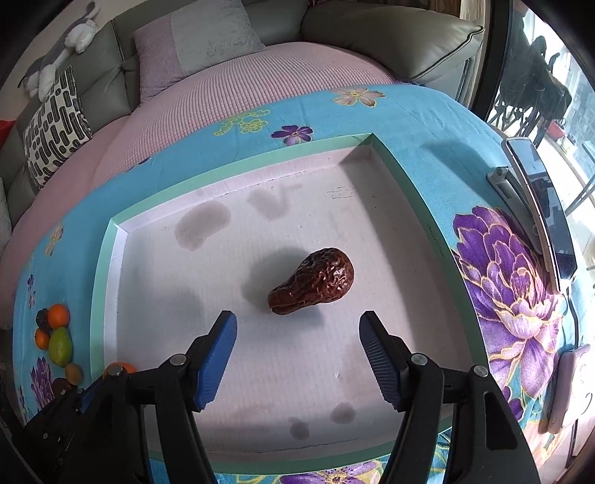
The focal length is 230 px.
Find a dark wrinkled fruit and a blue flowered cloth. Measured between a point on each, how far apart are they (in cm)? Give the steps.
Dark wrinkled fruit: at (323, 278), depth: about 12.9 cm
Blue flowered cloth: at (447, 150), depth: about 20.1 cm
Offset in the image plane: about 20.9 cm
Depth offset = 20.1 - 12.9 = 7.2 cm
Distance = sqrt(offset in the image plane^2 + depth offset^2) = sqrt(20.9^2 + 7.2^2) = 22.1 cm
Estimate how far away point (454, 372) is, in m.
0.065
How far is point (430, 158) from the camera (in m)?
0.197
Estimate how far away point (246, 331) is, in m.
0.152
